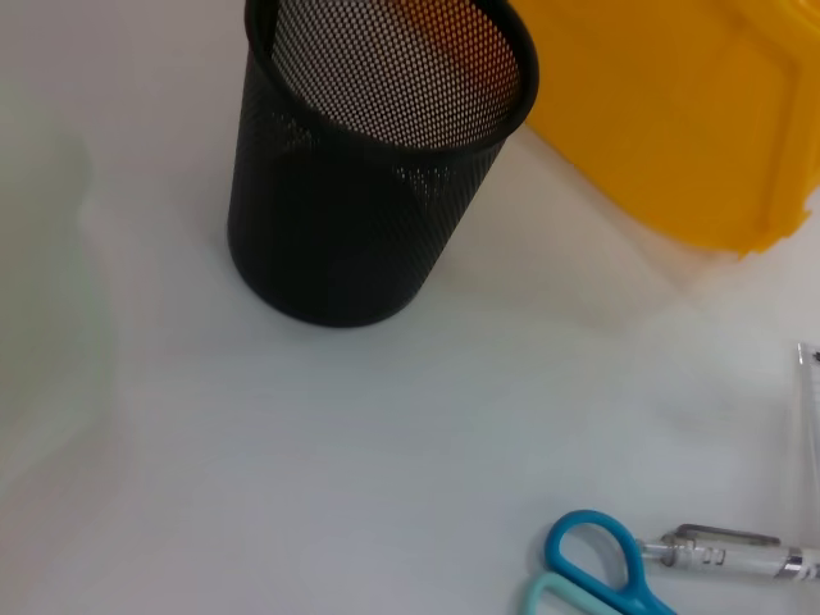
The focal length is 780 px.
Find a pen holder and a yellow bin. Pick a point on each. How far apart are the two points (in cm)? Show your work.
Pen holder: pixel (372, 167), depth ≈ 20.4 cm
Yellow bin: pixel (679, 115), depth ≈ 29.5 cm
Gap across the image ≈ 11.7 cm
Depth gap = 29.5 − 20.4 = 9.1 cm
Straight-line distance = √(gap across the image² + depth gap²) = √(11.7² + 9.1²) = 14.8 cm
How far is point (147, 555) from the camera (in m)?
0.234
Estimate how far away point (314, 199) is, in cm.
22.4
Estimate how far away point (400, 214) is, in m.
0.226
